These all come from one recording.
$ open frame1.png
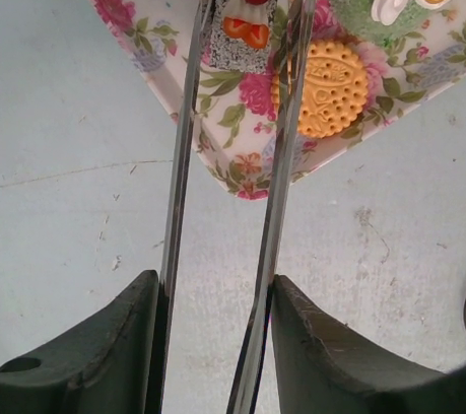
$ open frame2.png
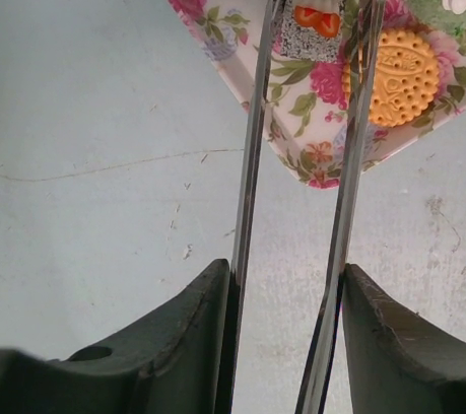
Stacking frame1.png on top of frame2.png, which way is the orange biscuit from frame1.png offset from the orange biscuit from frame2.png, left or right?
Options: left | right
left
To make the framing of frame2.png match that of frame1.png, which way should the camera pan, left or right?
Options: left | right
right
